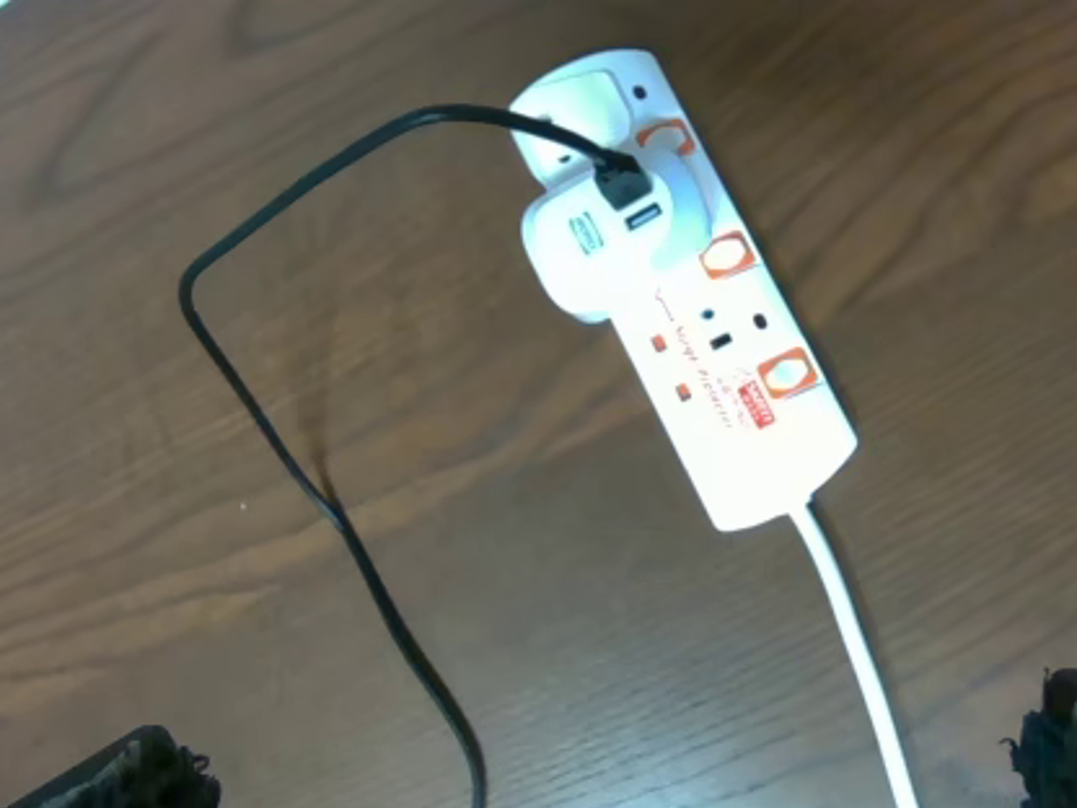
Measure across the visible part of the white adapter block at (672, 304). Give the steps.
True size ~ 20.4 cm
Edge pixels: (546, 75), (787, 513)
Size in the image = sqrt((787 - 546)**2 + (513 - 75)**2) = 500 px
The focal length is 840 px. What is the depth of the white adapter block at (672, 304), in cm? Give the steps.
Distance = focal length * true size / size in the image = 840 * 20.4 / 500 = 34.3 cm
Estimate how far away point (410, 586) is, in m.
0.385
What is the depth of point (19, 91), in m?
0.439
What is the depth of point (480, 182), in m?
0.383
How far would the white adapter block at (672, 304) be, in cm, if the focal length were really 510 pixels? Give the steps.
Distance = focal length * true size / size in the image = 510 * 20.4 / 500 = 20.8 cm
